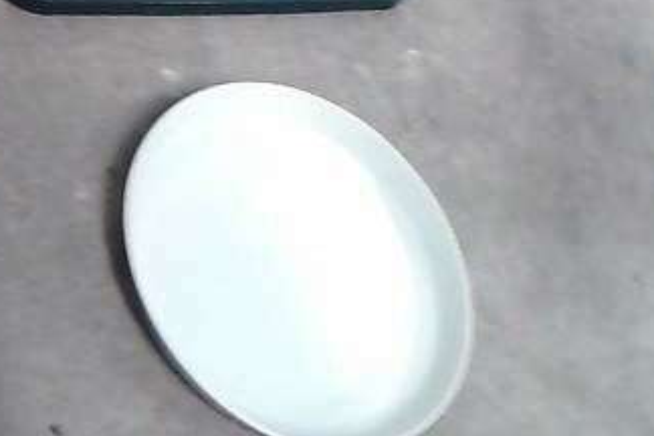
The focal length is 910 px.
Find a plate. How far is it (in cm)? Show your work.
Position in the image: (297, 261)
Edge pixels: (151, 125), (441, 414)
Apparent size = sqrt((441 - 151)^2 + (414 - 125)^2) = 409 px
Real size: about 19.1 cm
Depth = focal length * real size / apparent size = 910 * 19.1 / 409 = 42.5 cm
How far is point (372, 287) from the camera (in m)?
0.46
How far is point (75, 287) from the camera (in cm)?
37.8
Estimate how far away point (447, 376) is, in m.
0.45
